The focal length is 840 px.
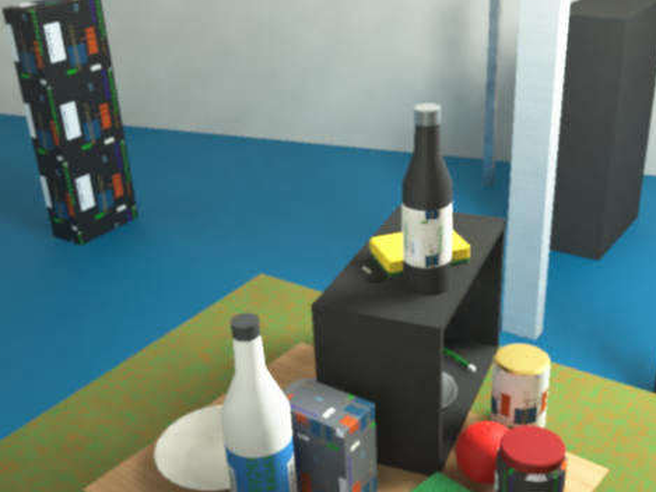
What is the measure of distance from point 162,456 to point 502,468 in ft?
1.471

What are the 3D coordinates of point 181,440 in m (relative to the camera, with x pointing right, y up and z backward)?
(-0.203, -0.269, -1.151)

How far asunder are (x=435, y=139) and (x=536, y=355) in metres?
0.345

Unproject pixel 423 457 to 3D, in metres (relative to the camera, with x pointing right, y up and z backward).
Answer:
(0.122, -0.271, -1.069)

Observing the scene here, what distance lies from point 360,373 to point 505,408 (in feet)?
0.715

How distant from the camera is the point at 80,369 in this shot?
267.6cm

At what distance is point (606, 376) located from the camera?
8.205ft

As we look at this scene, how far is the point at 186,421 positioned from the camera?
1.174 metres

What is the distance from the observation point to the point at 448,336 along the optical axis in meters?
1.352

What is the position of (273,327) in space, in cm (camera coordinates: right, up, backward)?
(-9.3, -14.0, -143.2)

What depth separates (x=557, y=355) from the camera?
2613 millimetres

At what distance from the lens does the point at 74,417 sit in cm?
123.3

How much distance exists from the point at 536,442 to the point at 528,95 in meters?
1.593

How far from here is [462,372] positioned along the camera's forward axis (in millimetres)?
1266

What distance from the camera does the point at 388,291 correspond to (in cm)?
105.8

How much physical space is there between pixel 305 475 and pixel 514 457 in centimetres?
24.6

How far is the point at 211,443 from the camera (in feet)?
3.785
